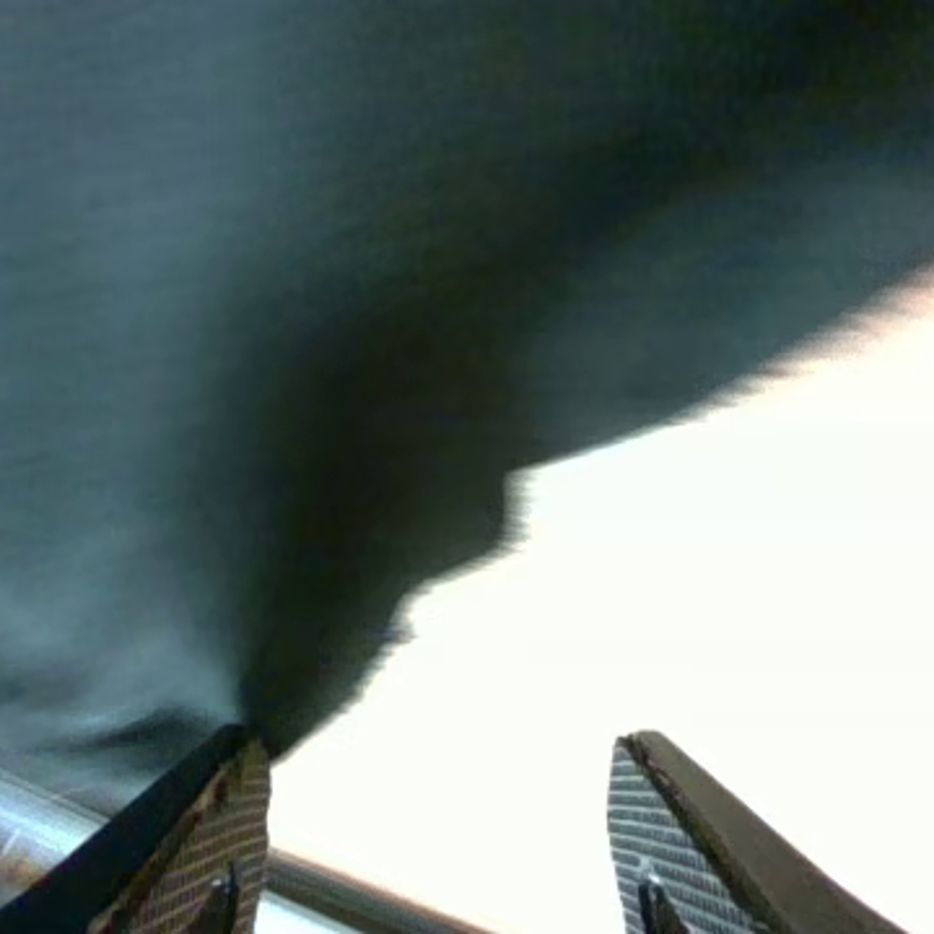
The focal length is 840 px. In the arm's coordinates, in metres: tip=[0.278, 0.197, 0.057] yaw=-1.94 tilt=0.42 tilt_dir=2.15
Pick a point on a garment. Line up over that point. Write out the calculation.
Garment: at (128, 289)
Spot straight below the gripper: (536, 414)
Offset right in the picture ≈ -0.071 m
Offset up in the picture ≈ 0.012 m
Picture right, in the arm's axes = (cos(yaw), sin(yaw)) = (cos(-1.94), sin(-1.94)) = (-0.361, -0.933)
Picture up, in the arm's axes = (-sin(yaw), cos(yaw)) = (0.933, -0.361)
Move = offset right × picture right + offset up × picture up = -0.071 × (-0.361, -0.933) + 0.012 × (0.933, -0.361) = (0.037, 0.062) m
New position = tip + move = (0.278, 0.197) + (0.037, 0.062) = (0.315, 0.259) m
Length of the move = √(0.037² + 0.062²) = 0.072 m
Already lined up (within 0.02 m)? 0.072 ≥ 0.02, so no
